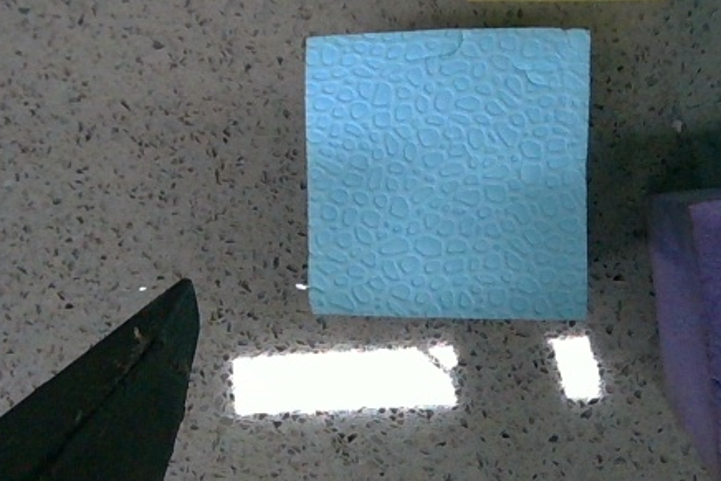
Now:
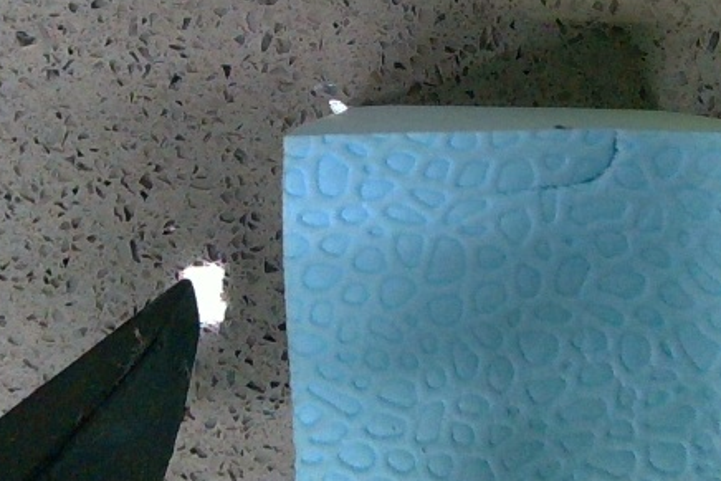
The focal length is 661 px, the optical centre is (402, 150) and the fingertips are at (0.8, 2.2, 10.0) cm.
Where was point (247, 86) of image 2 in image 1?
[292, 70]
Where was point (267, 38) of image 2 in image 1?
[305, 39]
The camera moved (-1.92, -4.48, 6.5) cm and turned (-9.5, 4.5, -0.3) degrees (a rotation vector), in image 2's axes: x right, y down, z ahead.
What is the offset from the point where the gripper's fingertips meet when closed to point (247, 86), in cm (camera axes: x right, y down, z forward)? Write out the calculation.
Same point in image 1: (292, 70)
Lens distortion: small
With the camera's turn undone = (292, 70) rotated by (9.5, -4.5, 0.3) degrees = (234, -48)
Shift in y = -48 − 86 = -134 px
Pixels from centre = -48 − 150 = -198 px
Depth = (focal length × move down − pixels from centre × move ahead) ÷ shift = (661 × (-4.48) − (-198) × 6.5) ÷ (-134) = (-2961.28 − (-1287)) ÷ (-134) = -1674.28 ÷ (-134) = 12.5 cm
Right of the camera = (x − centre x) × depth ÷ focal length = (247 − 402) × 12.5 ÷ 661 = -2.9 cm
Down from the camera = (y − centre y) × depth ÷ focal length = (86 − 150) × 12.5 ÷ 661 = -1.2 cm
Offset = (right, down, depth) − fingertips = (-2.9, -1.2, 12.5) − (0.8, 2.2, 10.0) = (-3.7, -3.4, 2.5) cm
Between the fingers? no
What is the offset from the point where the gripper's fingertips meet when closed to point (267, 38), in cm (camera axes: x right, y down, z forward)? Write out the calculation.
Same point in image 1: (305, 39)
Lens distortion: small
With the camera's turn undone = (305, 39) rotated by (9.5, -4.5, 0.3) degrees = (247, -81)
Shift in y = -81 − 38 = -119 px
Pixels from centre = -81 − 150 = -231 px
Depth = (focal length × move down − pixels from centre × move ahead) ÷ shift = (661 × (-4.48) − (-231) × 6.5) ÷ (-119) = (-2961.28 − (-1501.5)) ÷ (-119) = -1459.78 ÷ (-119) = 12.3 cm
Right of the camera = (x − centre x) × depth ÷ focal length = (267 − 402) × 12.3 ÷ 661 = -2.5 cm
Down from the camera = (y − centre y) × depth ÷ focal length = (38 − 150) × 12.3 ÷ 661 = -2.1 cm
Offset = (right, down, depth) − fingertips = (-2.5, -2.1, 12.3) − (0.8, 2.2, 10.0) = (-3.3, -4.3, 2.3) cm
Between the fingers? no
